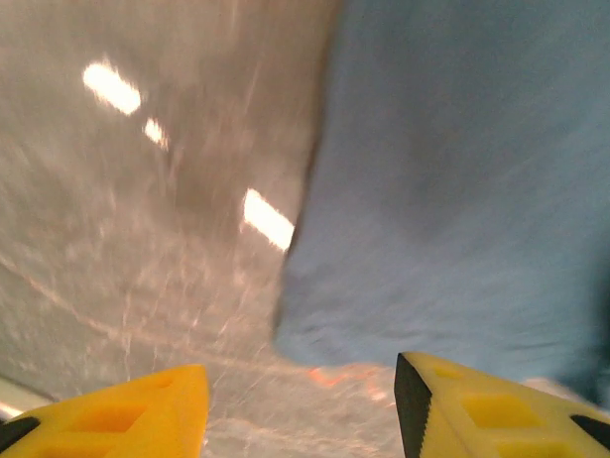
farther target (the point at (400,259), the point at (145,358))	the point at (145,358)
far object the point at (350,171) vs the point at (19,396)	the point at (19,396)
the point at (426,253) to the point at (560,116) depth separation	22 millimeters
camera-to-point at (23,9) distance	82 millimeters
